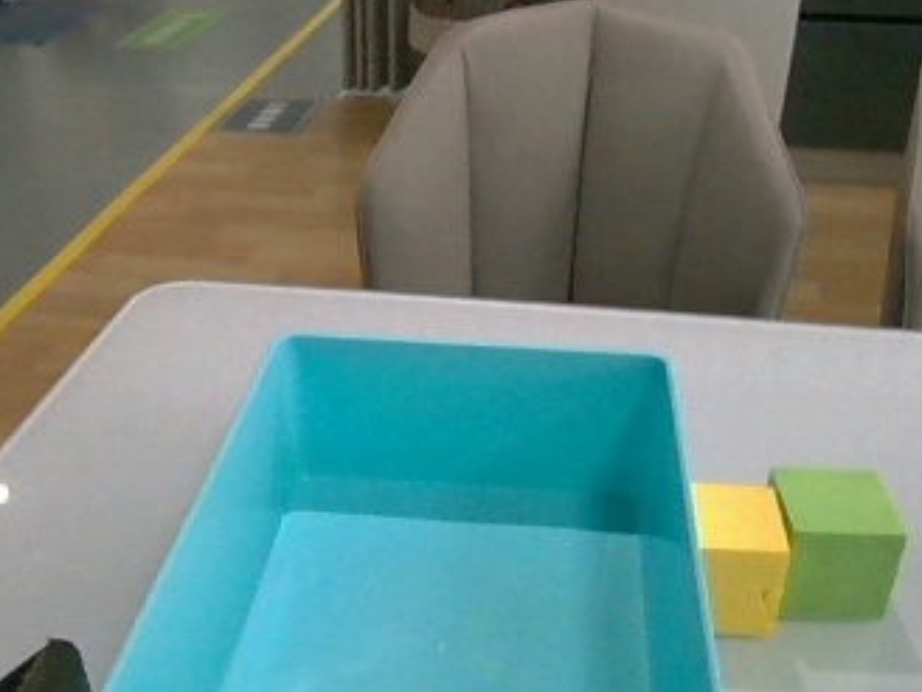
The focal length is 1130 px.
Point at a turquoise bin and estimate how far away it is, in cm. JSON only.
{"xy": [417, 662], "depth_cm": 60.1}
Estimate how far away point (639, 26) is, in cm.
101.8
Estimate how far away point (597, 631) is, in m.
0.618
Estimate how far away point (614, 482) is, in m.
0.713
